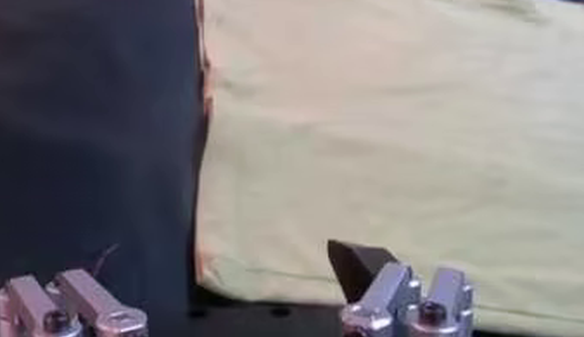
Can you tell how far the surface at (9, 273) is from the camera? Reply in plain English. Answer: It's roughly 0.216m from the lens.
Can you tell how far the surface at (543, 298) is from the camera? Reply in plain English. Answer: It's roughly 0.304m from the lens.
Can you tell how far the surface at (562, 201) is from the camera? Reply in plain English. Answer: It's roughly 0.383m from the lens.
Can you tell how far the surface at (234, 165) is from the camera? Reply in plain English. Answer: It's roughly 0.307m from the lens.
